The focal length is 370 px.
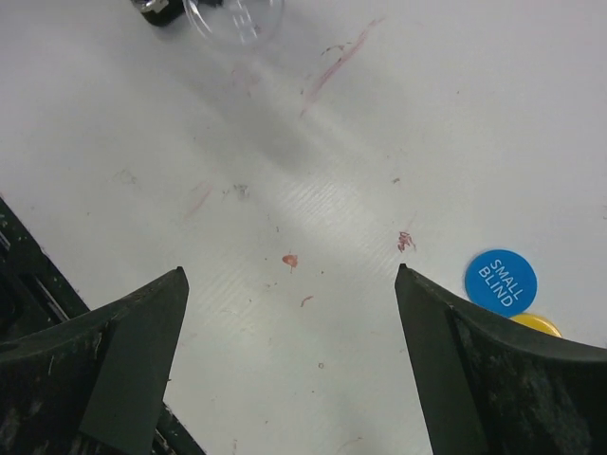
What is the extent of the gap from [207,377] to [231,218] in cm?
13.2

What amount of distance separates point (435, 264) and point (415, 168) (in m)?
0.08

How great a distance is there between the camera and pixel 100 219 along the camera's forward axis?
33.5cm

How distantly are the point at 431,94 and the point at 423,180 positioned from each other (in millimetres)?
74

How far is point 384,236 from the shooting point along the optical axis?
29.6 centimetres

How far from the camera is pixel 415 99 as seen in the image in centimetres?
30.7

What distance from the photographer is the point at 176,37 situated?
1.143 feet

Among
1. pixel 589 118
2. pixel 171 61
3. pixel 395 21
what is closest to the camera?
pixel 589 118

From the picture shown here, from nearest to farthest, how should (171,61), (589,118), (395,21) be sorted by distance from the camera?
(589,118) → (395,21) → (171,61)

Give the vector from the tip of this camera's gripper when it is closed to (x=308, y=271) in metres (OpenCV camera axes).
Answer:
(0.008, 0.014, 0.153)

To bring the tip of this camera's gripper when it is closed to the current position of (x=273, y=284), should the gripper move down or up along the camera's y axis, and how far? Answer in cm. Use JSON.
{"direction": "down", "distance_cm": 2.5}

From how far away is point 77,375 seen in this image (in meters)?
0.08

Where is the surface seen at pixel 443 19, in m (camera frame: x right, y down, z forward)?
(0.117, -0.179, 0.313)

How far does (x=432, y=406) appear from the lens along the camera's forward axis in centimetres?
10.8

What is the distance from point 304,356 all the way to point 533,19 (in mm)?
331

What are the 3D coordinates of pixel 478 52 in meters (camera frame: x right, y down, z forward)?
(0.142, -0.146, 0.305)

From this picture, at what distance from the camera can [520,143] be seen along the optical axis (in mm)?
290

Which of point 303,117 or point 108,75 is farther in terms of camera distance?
point 108,75

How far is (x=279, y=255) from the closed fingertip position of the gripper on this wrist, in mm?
159

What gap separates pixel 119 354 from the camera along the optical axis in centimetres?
9.5

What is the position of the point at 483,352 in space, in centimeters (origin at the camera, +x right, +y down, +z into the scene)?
(3.7, 2.6, 7.8)

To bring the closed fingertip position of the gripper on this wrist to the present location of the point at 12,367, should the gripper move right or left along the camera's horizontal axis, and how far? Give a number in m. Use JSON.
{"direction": "left", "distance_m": 0.043}

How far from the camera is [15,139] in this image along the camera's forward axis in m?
0.36

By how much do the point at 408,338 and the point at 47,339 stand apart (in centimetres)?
10.8

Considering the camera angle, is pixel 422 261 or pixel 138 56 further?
pixel 138 56

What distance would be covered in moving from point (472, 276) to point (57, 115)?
1.321ft
